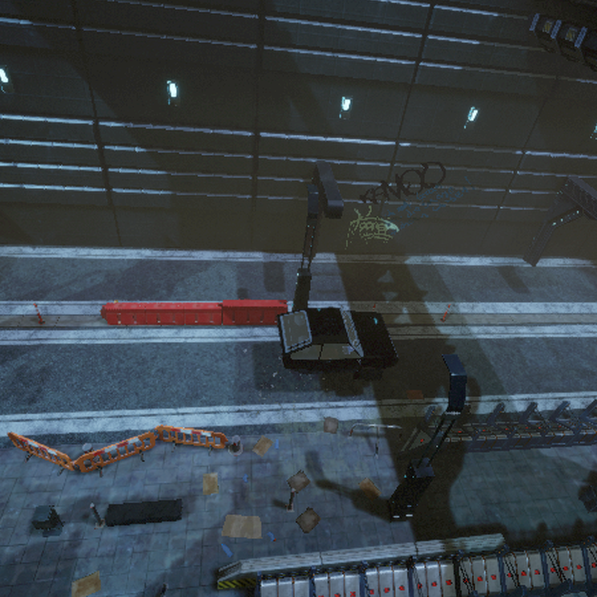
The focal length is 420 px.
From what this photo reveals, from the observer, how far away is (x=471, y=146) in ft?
59.5

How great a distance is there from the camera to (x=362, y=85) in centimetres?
1595

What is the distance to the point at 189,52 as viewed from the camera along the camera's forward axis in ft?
47.5

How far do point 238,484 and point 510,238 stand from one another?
1805 cm

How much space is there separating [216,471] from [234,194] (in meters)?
11.2

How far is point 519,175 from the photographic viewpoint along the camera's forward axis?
1911 cm

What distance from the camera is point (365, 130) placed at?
17.2 metres

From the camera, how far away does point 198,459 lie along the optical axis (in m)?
12.9

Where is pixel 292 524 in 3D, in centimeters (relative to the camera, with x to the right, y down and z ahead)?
(-13, 601, 1184)

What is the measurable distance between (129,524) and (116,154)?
42.6 ft

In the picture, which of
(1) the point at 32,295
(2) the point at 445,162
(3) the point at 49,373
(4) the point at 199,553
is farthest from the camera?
(2) the point at 445,162

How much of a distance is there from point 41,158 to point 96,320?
670cm

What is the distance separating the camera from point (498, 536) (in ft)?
36.9

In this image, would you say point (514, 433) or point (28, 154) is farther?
point (28, 154)

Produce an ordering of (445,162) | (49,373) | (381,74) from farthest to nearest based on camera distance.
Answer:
1. (445,162)
2. (381,74)
3. (49,373)

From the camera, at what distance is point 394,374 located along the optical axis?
52.2 feet

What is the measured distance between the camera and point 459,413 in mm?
9096

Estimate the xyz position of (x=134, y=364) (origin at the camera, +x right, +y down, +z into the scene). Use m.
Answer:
(-5.68, 2.22, 15.18)

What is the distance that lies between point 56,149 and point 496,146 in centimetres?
1847

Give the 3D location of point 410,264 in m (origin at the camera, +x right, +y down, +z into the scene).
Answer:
(5.70, -1.78, 21.22)

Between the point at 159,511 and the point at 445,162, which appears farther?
the point at 445,162

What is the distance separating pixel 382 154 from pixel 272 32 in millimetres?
6509
